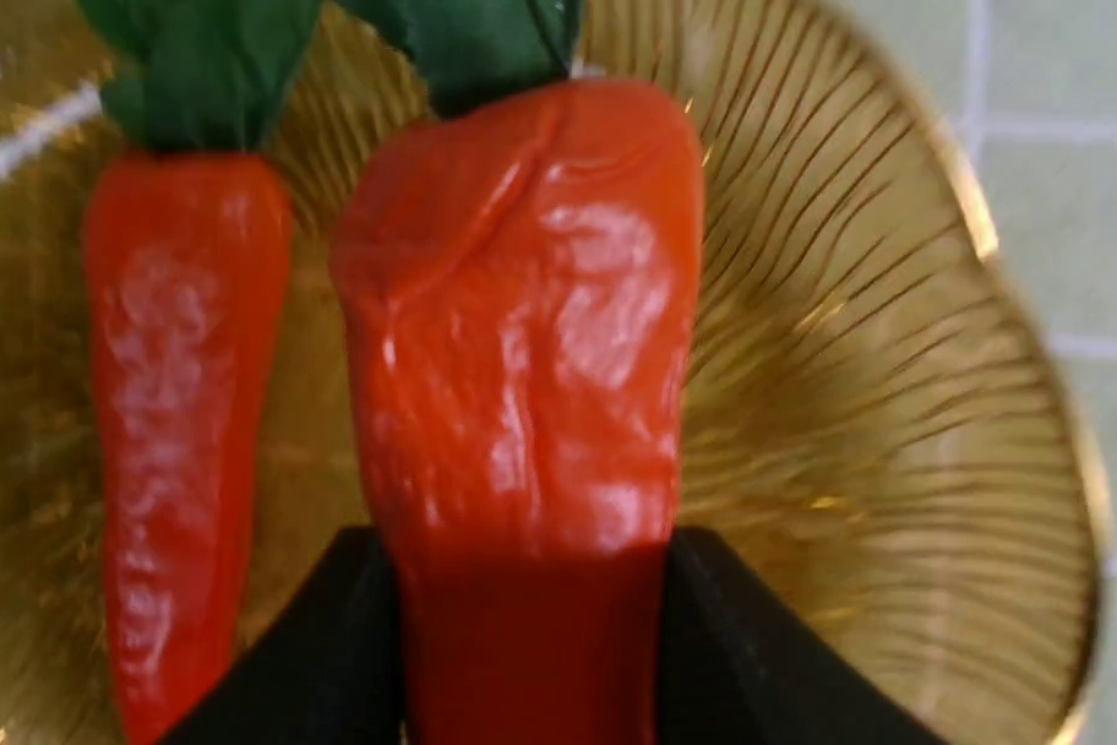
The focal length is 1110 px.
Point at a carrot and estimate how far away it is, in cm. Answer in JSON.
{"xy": [521, 228], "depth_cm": 9.8}
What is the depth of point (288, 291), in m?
0.212
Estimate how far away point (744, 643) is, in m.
0.089
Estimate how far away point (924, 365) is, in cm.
17.9
